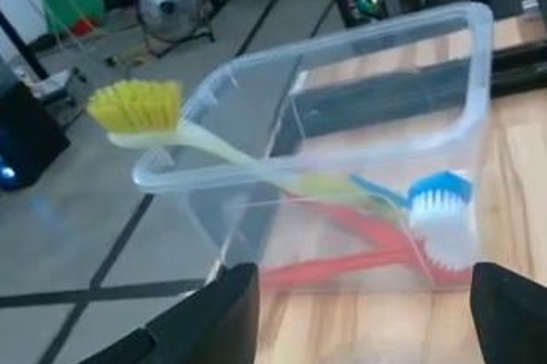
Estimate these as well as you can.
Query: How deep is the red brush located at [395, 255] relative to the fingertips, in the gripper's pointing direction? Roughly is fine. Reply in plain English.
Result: Along the gripper's pointing direction, the red brush located at [395, 255] lies ahead of the fingertips by 0.24 metres.
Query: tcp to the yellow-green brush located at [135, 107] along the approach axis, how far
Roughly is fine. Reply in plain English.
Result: The along-axis distance from the fingertips to the yellow-green brush located at [135, 107] works out to 0.27 metres.
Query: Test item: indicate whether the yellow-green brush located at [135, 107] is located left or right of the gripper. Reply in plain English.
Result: The lateral correction needed for the yellow-green brush located at [135, 107] is to the left.
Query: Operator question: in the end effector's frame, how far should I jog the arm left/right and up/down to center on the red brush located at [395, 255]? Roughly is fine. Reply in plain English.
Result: The sideways and vertical offset from the gripper's axis to the red brush located at [395, 255] is 0.04 metres to the right and 0.11 metres down.
